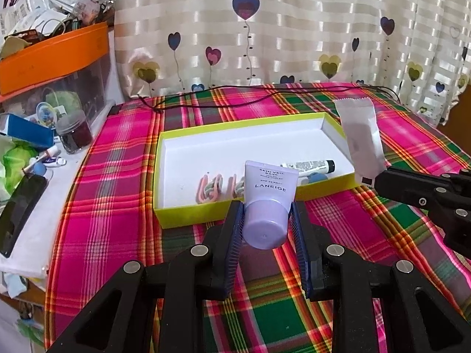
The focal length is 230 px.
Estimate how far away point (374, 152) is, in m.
0.14
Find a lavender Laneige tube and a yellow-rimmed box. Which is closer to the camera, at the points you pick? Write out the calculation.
Lavender Laneige tube: pixel (270, 186), depth ~ 12.5 cm
Yellow-rimmed box: pixel (190, 153), depth ~ 33.2 cm
Depths: 12.5 < 33.2
Closer to the camera: lavender Laneige tube
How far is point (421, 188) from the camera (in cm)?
11.5
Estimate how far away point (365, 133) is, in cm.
14.1
